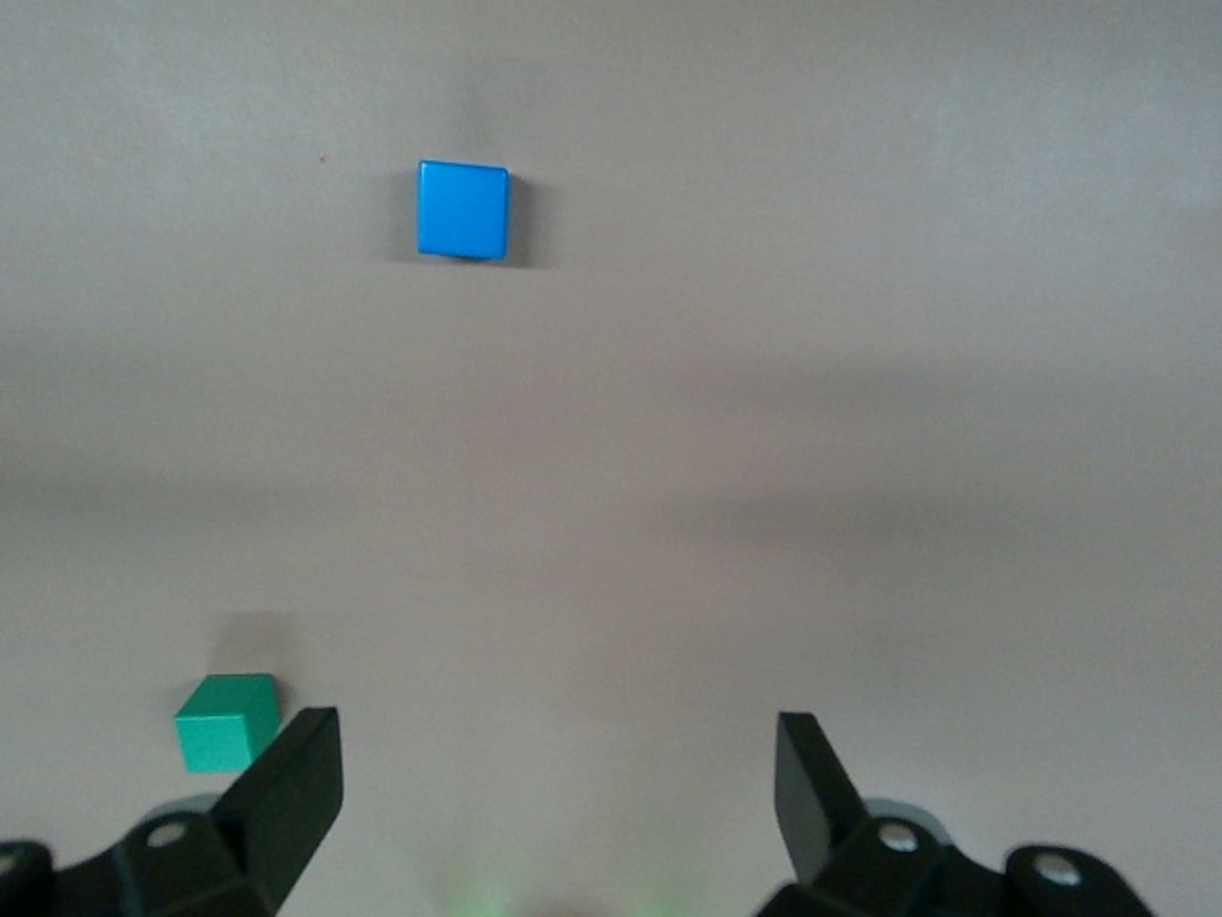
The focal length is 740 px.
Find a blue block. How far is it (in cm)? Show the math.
Location: (461, 199)
Endpoints: (463, 165), (463, 256)
Apparent size = 256 − 165 = 91 px
Actual size ≈ 4.9 cm
Depth = focal length × actual size ÷ apparent size = 740 × 4.9 ÷ 91 = 39.8 cm
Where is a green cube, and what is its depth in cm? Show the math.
Location: (226, 721)
Endpoints: (225, 674), (230, 769)
Apparent size = √((230 − 225)² + (769 − 674)²) = 95 px
Actual size ≈ 6.7 cm
Depth = focal length × actual size ÷ apparent size = 740 × 6.7 ÷ 95 = 52.2 cm
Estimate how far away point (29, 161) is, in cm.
43.4
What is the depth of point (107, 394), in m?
0.479
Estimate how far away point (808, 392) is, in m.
0.510
